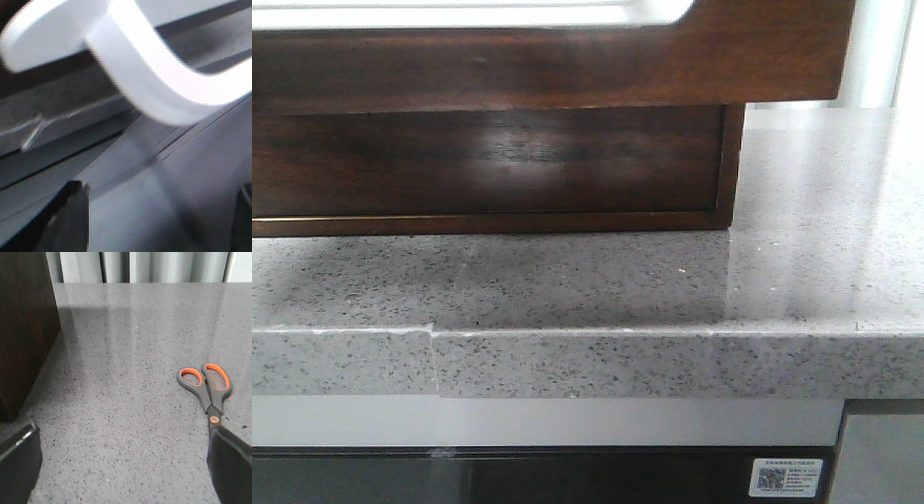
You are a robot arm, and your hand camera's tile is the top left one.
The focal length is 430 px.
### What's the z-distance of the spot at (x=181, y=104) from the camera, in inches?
About 4 inches.

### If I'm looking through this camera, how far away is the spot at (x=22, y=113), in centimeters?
Roughly 13 centimeters.

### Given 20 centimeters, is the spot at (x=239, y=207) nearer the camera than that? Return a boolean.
True

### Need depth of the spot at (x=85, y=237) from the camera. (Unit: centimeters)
11 centimeters, roughly.

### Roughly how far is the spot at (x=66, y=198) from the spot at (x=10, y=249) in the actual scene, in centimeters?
roughly 2 centimeters

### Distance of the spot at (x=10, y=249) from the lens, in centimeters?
Its depth is about 8 centimeters.

